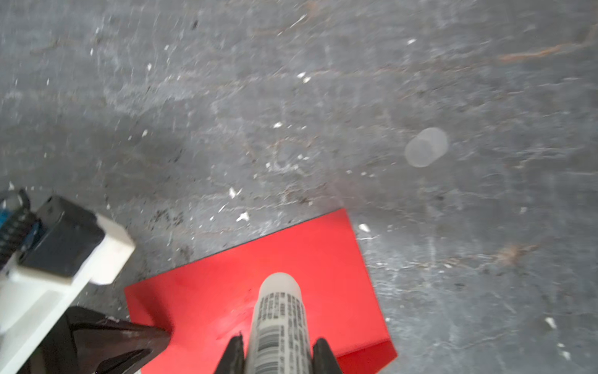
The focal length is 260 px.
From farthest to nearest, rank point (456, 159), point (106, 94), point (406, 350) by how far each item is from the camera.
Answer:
point (106, 94)
point (456, 159)
point (406, 350)

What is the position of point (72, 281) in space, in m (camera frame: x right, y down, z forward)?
(-0.124, 0.049, 0.129)

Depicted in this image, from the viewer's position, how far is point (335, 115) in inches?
10.07

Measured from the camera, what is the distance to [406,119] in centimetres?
25.3

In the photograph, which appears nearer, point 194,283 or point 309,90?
point 194,283

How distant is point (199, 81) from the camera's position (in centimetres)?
26.6

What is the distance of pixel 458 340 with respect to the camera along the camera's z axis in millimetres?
216

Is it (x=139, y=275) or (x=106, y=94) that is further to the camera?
(x=106, y=94)

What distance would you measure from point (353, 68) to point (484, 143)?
0.449ft

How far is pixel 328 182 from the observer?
0.798 feet

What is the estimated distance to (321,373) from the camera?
7.1 cm

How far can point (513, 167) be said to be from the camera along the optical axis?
9.55 inches

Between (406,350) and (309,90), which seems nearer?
(406,350)

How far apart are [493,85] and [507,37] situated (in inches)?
1.88

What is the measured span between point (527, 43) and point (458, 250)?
0.195 meters

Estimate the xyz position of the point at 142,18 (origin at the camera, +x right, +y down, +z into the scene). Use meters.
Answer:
(-0.175, -0.174, 0.283)

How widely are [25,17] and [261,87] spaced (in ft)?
0.980

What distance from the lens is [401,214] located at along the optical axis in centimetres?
23.6

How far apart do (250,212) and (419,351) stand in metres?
0.182

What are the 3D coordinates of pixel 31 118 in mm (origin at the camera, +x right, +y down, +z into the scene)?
(-294, -70, 265)

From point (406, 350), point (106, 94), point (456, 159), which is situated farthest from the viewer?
point (106, 94)

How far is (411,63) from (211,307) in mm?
287

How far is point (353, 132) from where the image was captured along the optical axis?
0.827 feet
